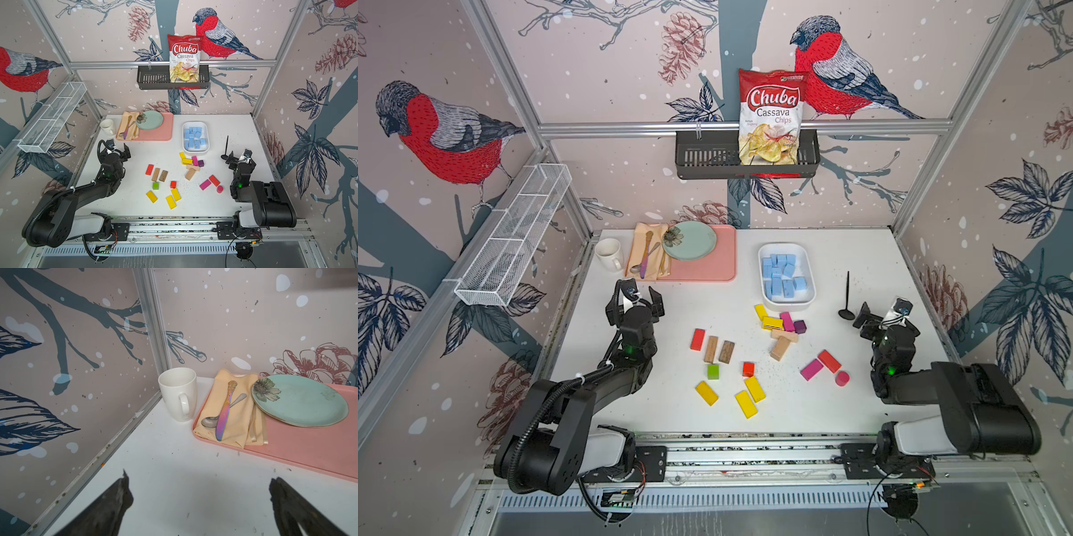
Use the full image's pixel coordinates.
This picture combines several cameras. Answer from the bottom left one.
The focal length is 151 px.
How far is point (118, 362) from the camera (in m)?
0.390
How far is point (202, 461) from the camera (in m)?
0.277
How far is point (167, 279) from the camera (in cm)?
41.8
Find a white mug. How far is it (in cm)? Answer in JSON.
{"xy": [178, 393], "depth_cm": 29.6}
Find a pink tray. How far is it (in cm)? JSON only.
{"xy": [332, 453], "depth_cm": 26.5}
